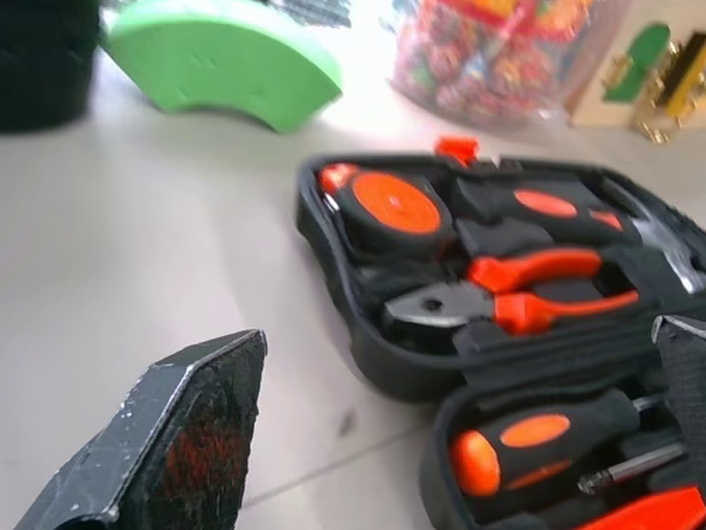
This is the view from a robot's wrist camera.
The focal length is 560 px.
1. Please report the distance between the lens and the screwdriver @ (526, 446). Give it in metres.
Around 0.194 m
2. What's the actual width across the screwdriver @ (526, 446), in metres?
Around 0.023 m
